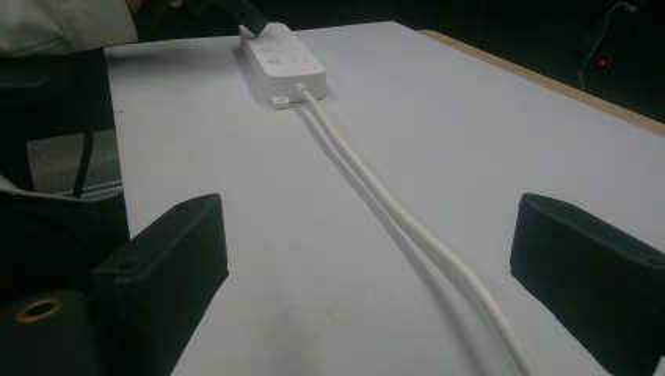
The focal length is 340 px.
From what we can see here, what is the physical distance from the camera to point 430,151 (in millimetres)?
317

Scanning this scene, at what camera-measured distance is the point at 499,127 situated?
1.196 ft

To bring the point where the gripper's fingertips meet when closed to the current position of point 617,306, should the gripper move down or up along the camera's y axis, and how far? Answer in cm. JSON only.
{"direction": "down", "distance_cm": 1.7}

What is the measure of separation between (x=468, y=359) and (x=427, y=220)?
98 millimetres

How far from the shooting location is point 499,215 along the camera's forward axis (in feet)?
0.837

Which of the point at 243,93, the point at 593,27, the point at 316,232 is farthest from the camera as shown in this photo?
the point at 593,27

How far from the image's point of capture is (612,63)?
2.195m

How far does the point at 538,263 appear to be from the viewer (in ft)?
0.279

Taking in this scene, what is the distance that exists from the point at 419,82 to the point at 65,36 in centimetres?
40.8

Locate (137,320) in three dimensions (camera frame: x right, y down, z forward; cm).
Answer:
(-3.4, 2.3, 6.0)

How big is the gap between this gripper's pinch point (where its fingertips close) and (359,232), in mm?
121

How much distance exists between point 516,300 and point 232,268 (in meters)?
0.167

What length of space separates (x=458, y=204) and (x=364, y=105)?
6.61 inches

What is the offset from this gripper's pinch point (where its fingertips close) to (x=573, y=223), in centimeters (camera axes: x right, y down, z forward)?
(4.6, 0.2, -3.6)

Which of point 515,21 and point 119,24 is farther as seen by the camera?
point 515,21

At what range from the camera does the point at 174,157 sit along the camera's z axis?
0.280m

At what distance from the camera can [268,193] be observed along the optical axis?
25.5 centimetres

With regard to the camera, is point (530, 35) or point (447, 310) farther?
point (530, 35)

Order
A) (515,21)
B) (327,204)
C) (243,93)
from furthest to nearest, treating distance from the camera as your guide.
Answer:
(515,21) > (243,93) > (327,204)

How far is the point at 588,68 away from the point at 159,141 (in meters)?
2.884

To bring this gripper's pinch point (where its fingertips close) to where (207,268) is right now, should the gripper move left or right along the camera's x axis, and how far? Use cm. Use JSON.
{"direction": "left", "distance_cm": 3.9}

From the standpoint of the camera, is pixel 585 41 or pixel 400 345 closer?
pixel 400 345

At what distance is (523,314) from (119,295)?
0.203m

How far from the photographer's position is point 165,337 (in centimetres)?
6.5

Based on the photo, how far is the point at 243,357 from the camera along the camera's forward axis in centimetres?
16.2

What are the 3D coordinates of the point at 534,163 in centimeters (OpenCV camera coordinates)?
(18.8, -2.2, 31.5)

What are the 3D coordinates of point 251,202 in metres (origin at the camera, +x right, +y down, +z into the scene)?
(-0.058, 0.011, 0.245)
